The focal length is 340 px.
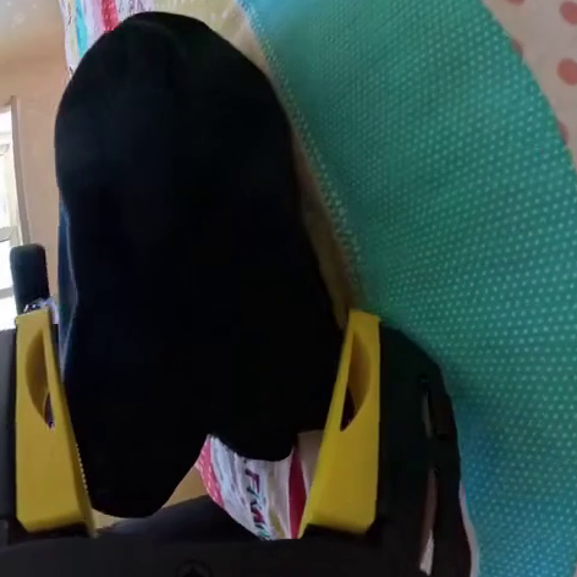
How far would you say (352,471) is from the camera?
7.0 centimetres

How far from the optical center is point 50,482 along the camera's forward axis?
51mm

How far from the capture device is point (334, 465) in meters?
0.070

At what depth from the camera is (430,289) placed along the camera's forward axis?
0.329 ft

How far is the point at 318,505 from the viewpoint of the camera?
62 mm

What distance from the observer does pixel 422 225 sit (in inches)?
3.86

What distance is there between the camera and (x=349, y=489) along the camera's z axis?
6.6 centimetres

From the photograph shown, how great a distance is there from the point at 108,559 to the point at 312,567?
1.30 inches

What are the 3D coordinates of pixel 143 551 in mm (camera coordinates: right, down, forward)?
(-20, 42, 41)

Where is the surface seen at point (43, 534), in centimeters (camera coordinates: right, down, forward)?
(-4.4, 4.7, 4.3)

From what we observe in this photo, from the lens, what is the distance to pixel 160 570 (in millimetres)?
39

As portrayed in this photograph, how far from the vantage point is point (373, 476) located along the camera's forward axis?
7.0 centimetres

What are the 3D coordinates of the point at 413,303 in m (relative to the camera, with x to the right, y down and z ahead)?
(0.039, 0.004, 0.106)
